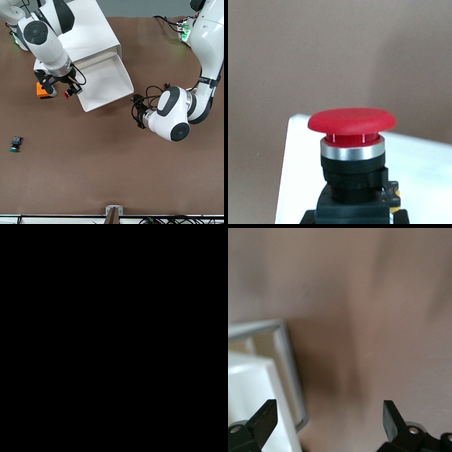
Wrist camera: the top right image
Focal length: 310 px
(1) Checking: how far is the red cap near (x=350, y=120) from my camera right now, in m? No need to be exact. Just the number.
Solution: 0.14
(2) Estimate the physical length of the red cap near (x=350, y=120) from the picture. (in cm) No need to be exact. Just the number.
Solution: 4
